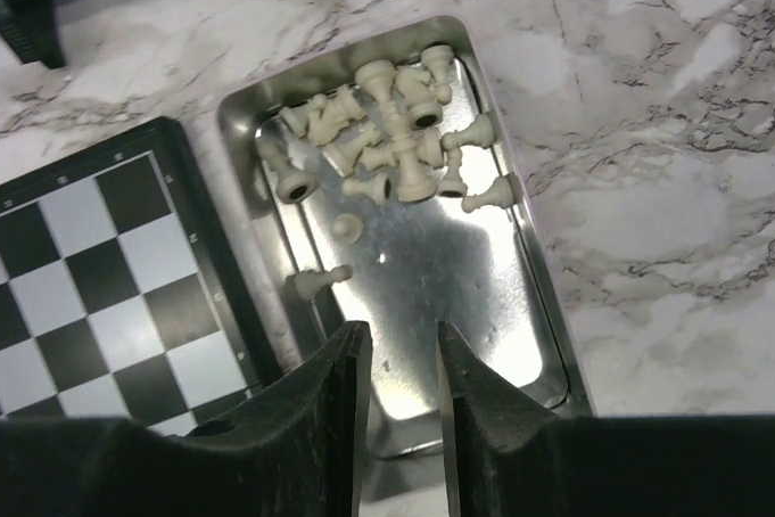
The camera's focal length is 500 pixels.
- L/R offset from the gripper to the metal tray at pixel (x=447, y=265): Right 2.0 cm.
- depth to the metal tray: 25.4 cm.
